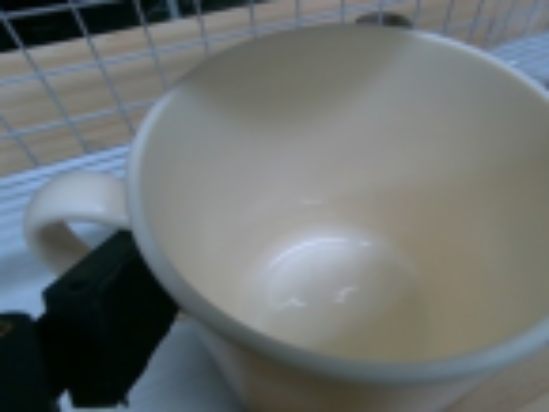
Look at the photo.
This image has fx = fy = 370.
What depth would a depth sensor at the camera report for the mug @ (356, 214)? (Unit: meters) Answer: 0.131 m.
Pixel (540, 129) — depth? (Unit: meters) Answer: 0.078 m.
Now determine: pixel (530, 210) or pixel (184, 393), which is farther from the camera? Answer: Pixel (184, 393).
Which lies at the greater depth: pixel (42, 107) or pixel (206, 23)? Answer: Pixel (206, 23).
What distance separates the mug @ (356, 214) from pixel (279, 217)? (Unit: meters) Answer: 0.028 m.
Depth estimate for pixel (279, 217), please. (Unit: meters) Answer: 0.127 m.
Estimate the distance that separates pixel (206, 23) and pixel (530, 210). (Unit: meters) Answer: 0.314 m.
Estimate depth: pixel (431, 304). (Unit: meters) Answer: 0.109 m.
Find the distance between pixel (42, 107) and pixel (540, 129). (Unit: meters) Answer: 0.289 m.
